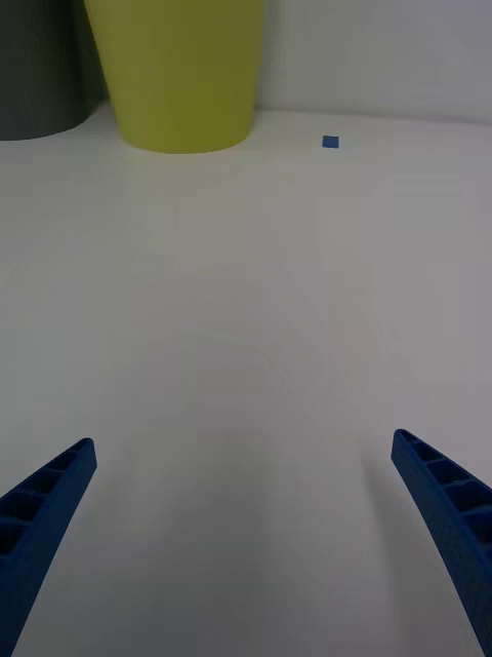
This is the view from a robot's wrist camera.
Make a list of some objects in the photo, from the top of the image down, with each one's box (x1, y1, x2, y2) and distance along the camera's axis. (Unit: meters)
- yellow cup: [85, 0, 262, 153]; 0.374 m
- dark gray cup: [0, 0, 106, 140]; 0.429 m
- small blue square: [323, 136, 339, 149]; 0.467 m

